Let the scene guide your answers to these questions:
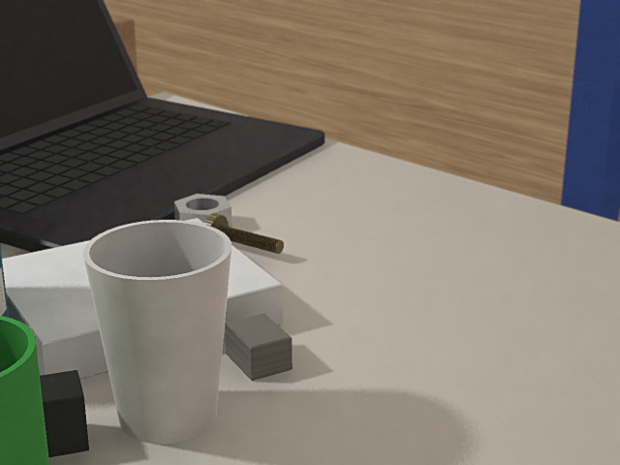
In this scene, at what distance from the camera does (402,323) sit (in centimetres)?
68.2

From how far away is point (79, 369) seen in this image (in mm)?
617

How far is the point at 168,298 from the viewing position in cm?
51.9

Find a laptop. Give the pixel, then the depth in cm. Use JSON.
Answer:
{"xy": [108, 133], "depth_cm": 99.2}

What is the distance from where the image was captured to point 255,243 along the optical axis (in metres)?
0.765

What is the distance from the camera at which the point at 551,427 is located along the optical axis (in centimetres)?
57.5

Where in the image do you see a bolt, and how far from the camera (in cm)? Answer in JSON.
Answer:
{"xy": [243, 235], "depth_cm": 77.0}

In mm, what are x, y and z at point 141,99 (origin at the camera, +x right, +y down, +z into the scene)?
(-168, -133, 1094)

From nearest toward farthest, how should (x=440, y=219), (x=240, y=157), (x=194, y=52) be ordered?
(x=440, y=219) < (x=240, y=157) < (x=194, y=52)

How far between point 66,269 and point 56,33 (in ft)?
1.360

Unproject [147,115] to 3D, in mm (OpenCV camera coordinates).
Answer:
(-154, -111, 1039)

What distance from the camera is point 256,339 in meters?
0.618

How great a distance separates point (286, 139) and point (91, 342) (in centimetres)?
40.4

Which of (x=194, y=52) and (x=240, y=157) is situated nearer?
(x=240, y=157)

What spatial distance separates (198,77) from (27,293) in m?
3.351

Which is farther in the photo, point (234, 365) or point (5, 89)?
point (5, 89)

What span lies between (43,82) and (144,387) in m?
0.534

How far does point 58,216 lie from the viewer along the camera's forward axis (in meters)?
0.811

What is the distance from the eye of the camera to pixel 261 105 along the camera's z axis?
3.622 metres
